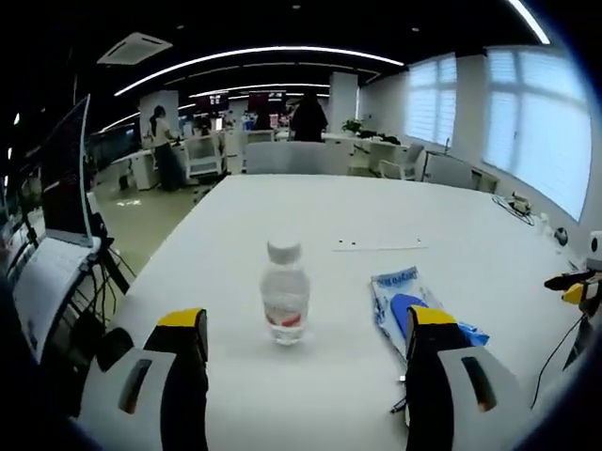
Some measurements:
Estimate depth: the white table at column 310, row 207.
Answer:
2.1ft or so.
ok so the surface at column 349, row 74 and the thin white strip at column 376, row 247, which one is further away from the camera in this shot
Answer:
Farther: the surface at column 349, row 74
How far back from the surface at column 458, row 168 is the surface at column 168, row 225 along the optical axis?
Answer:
2.4ft more distance.
